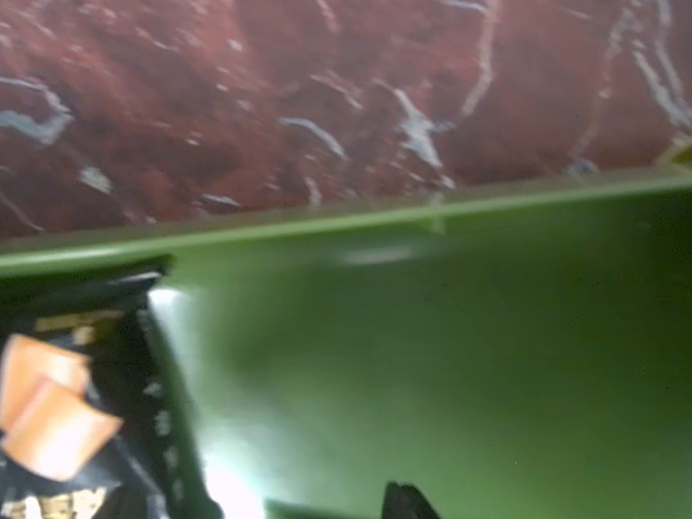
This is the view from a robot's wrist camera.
Compute the depth of the point at (557, 428) in camera coordinates. A rough figure will do. -> Approx. 14 centimetres.
What's the camera depth reading for the point at (646, 485)? A rough figure will do. -> Approx. 14 centimetres.
Say the depth of the point at (354, 28). A rough figure will do. -> Approx. 12 centimetres.
Depth reading at the point at (597, 504)? A rough figure will do. -> Approx. 14 centimetres.
what is distance of the point at (2, 157) to the camera
A rough figure will do. -> Approx. 11 centimetres.
Distance of the point at (380, 507) from the lens? A rough figure will do. -> Approx. 13 centimetres.
What's the depth of the point at (442, 305) in this frame? A rough figure will do. -> Approx. 13 centimetres.
